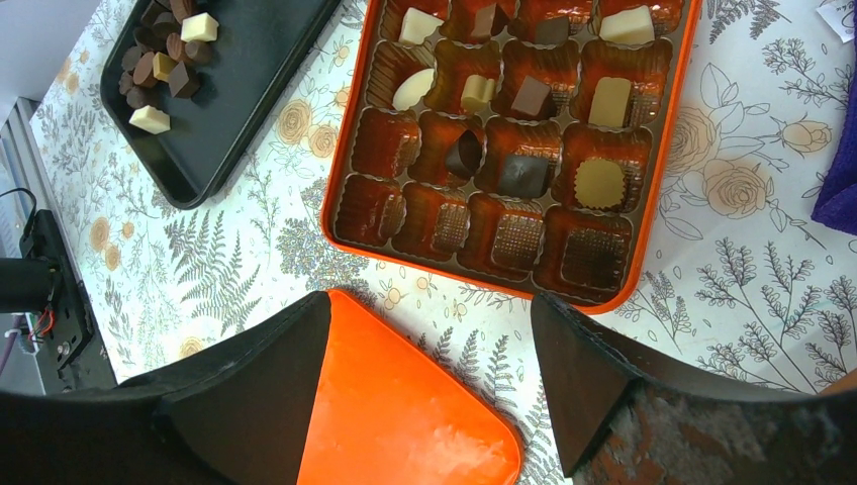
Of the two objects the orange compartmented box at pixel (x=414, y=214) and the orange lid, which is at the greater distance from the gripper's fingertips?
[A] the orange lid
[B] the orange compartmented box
A
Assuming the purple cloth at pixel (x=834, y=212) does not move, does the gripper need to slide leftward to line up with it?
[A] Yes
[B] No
B
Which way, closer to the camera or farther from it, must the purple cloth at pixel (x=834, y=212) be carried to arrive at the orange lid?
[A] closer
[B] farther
B
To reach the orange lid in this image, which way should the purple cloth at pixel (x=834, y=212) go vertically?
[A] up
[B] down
B
